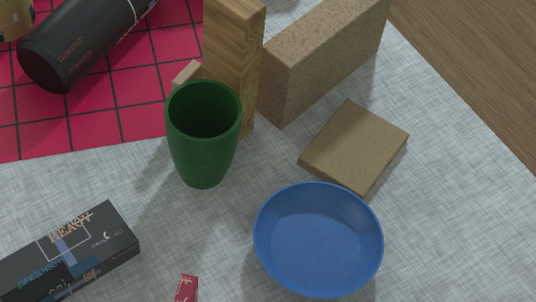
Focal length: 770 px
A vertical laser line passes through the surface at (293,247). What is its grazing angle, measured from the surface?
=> ~90 degrees
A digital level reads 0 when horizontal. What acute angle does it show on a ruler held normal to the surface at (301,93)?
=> ~0 degrees
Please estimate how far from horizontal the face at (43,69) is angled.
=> ~90 degrees
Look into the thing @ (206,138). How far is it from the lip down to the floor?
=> ~2.7 in
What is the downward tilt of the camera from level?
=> ~56 degrees
